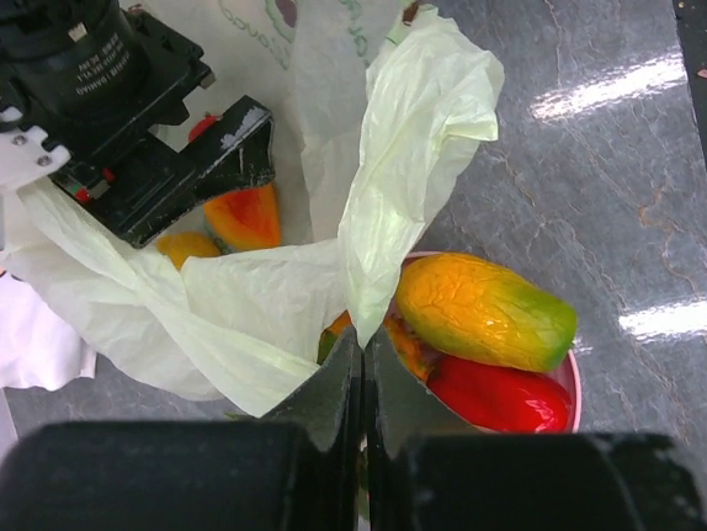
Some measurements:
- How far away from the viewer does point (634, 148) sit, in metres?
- Around 0.303 m.
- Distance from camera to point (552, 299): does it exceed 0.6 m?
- no
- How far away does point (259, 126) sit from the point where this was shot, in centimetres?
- The camera is 25.7 cm from point (259, 126).
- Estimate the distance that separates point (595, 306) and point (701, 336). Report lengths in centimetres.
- I get 6.7 cm.
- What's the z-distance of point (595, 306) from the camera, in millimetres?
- Approximately 323 mm.
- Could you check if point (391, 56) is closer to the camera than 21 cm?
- yes
